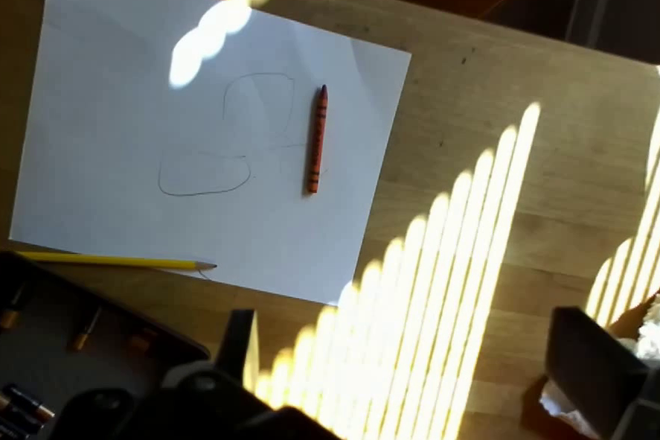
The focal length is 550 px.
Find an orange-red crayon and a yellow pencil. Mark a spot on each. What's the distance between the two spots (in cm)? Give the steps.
Orange-red crayon: at (318, 142), depth ≈ 44.8 cm
Yellow pencil: at (121, 260), depth ≈ 44.1 cm
Gap across the image ≈ 18.6 cm
Depth gap = 44.8 - 44.1 = 0.7 cm
Distance = sqrt(gap across the image^2 + depth gap^2) = sqrt(18.6^2 + 0.7^2) = 18.6 cm
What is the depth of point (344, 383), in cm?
48.9
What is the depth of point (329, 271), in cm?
47.3
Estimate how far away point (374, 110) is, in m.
0.454
